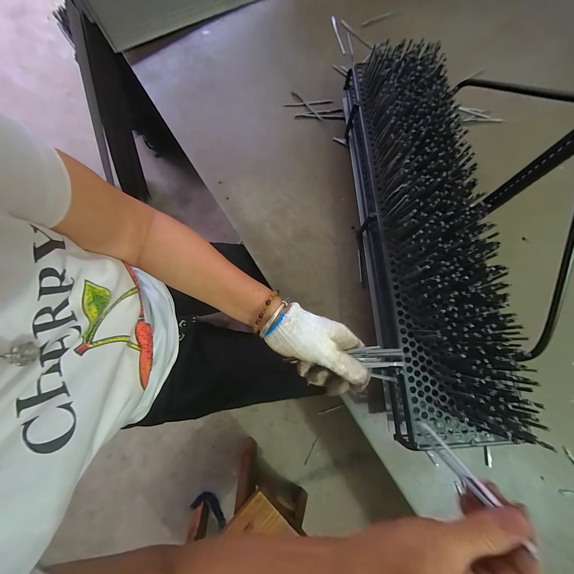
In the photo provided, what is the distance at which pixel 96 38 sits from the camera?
55.6cm

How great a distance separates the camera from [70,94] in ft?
3.977

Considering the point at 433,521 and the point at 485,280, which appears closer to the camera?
the point at 433,521

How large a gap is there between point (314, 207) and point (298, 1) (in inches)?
20.79

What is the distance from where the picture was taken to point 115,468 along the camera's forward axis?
0.848m

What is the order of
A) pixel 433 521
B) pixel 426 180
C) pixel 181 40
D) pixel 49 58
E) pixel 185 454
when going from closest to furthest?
pixel 433 521 < pixel 426 180 < pixel 181 40 < pixel 185 454 < pixel 49 58

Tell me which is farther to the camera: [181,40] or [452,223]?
[181,40]

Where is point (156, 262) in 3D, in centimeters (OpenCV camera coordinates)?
(-16.1, -3.0, 30.3)

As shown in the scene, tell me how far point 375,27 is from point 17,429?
0.926m

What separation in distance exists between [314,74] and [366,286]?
0.480 meters

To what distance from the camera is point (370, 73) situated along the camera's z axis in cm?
40.8

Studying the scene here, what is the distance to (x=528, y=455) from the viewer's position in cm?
37.5

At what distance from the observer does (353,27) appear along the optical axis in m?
0.595

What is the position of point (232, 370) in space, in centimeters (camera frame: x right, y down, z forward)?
(-9.9, 15.3, 44.9)

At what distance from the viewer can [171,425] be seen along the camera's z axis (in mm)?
893

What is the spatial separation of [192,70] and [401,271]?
1.950 feet

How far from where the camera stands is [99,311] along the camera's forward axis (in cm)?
23.8

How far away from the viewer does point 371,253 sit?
407mm

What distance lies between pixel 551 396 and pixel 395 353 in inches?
13.27

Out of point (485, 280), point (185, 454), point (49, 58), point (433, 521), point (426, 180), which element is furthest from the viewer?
point (49, 58)

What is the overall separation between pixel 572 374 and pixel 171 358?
2.237ft

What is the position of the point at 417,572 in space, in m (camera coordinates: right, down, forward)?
(0.092, 0.201, 0.173)
